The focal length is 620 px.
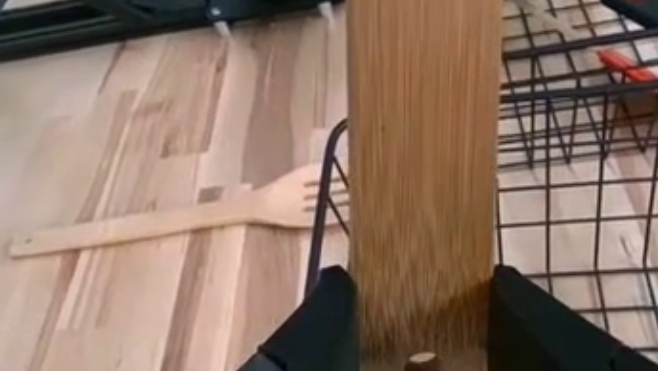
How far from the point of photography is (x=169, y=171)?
518mm

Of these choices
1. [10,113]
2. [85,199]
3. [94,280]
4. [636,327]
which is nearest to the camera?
[636,327]

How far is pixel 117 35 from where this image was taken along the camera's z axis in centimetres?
66.2

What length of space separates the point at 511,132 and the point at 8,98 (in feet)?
1.649

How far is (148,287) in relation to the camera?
0.444 meters

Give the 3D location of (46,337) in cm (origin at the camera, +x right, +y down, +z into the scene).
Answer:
(-19.5, 10.5, 43.8)

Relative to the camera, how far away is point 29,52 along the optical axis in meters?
0.683

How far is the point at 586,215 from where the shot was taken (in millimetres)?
396

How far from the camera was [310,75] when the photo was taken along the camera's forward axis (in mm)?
554

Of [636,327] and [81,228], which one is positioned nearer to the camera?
[636,327]

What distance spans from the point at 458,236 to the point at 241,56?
531mm

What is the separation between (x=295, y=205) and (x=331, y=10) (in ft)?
0.803

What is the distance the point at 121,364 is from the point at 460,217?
370mm

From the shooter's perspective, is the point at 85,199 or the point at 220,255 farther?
the point at 85,199

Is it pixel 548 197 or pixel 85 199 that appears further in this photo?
pixel 85 199

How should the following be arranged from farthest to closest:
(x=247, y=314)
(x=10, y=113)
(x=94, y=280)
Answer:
(x=10, y=113), (x=94, y=280), (x=247, y=314)

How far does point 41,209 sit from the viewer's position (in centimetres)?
52.5

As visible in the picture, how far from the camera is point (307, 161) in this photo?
48.7 centimetres

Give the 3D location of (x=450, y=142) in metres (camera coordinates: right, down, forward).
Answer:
(0.018, -0.006, 0.090)

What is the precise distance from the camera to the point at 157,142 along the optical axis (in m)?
0.545

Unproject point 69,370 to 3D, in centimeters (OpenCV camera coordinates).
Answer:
(-17.0, 12.2, 41.6)

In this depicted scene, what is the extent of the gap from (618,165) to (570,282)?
0.329ft

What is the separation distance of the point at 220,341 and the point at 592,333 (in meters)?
0.351
